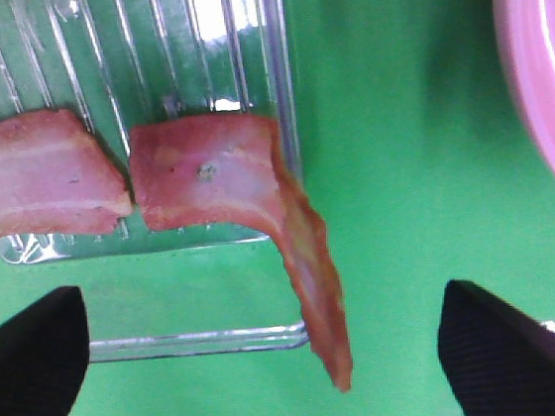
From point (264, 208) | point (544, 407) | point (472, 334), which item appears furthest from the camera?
point (264, 208)

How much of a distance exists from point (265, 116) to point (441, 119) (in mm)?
59

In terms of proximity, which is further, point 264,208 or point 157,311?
point 157,311

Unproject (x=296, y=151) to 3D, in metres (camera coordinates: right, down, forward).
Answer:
(0.007, -0.020, 0.172)

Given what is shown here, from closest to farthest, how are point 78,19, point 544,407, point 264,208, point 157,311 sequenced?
point 544,407, point 78,19, point 264,208, point 157,311

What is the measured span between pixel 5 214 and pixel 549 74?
188mm

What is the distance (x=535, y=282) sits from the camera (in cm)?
19.9

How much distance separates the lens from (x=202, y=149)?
0.167 metres

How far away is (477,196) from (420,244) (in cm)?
2.7

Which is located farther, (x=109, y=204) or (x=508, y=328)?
(x=109, y=204)

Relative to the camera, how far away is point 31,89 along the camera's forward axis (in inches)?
6.40

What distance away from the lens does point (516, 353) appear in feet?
0.300

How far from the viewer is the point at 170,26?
0.498 feet

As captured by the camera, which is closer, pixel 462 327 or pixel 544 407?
pixel 544 407

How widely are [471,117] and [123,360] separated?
17.8 cm

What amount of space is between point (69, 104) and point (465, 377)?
5.65 inches

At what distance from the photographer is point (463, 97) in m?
0.162

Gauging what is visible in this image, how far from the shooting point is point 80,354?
114 mm

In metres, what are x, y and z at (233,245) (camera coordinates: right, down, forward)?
(-0.017, 0.015, 0.193)

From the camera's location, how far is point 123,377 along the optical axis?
23.1cm

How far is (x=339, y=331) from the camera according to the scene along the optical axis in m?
0.101

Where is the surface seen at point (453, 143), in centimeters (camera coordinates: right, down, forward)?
(6.0, -2.2, 17.0)

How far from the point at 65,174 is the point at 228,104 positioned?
0.211 ft
